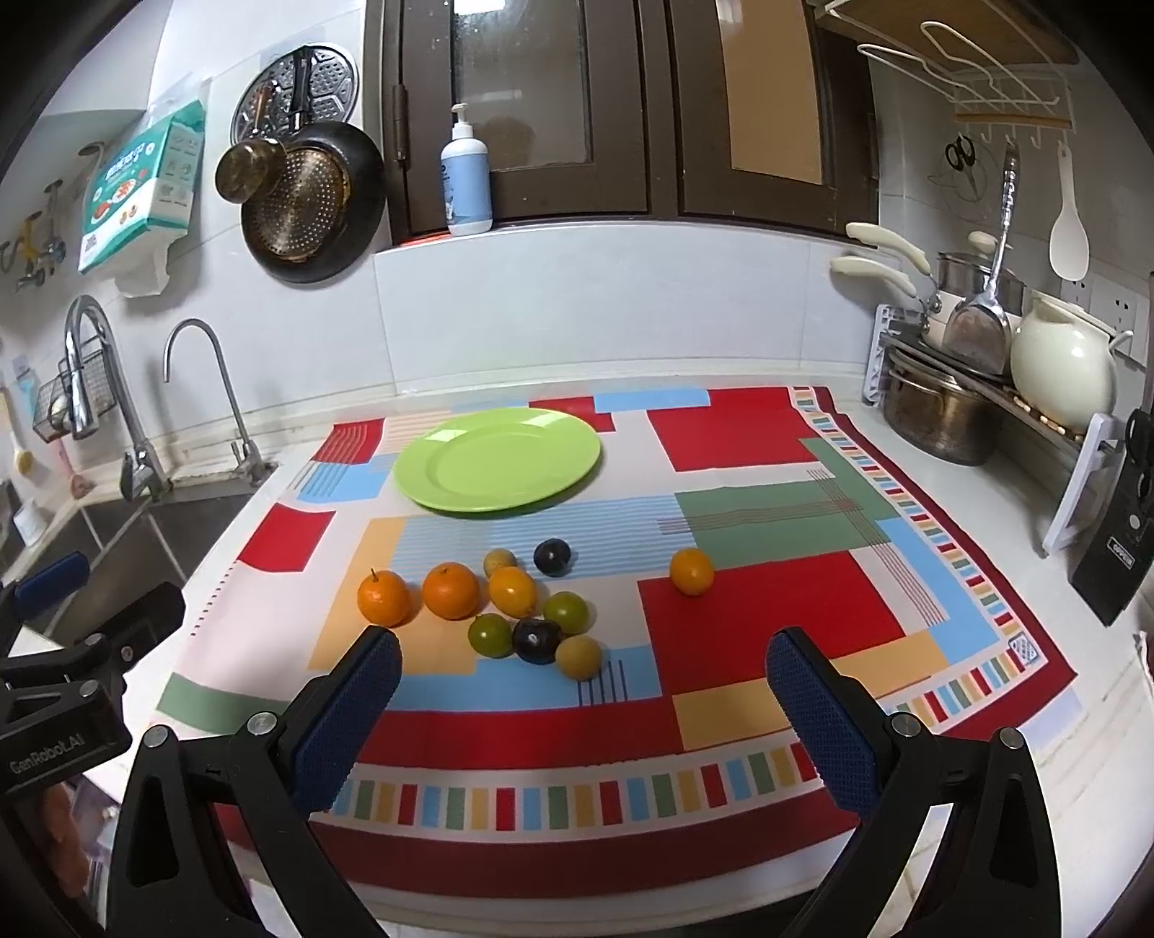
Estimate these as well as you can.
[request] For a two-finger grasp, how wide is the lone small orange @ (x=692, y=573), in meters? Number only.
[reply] 0.032
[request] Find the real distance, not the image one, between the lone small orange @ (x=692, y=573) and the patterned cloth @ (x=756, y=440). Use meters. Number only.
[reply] 0.271
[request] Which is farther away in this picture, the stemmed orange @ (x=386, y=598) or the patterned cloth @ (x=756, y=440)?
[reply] patterned cloth
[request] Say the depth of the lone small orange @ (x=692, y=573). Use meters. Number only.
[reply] 0.292
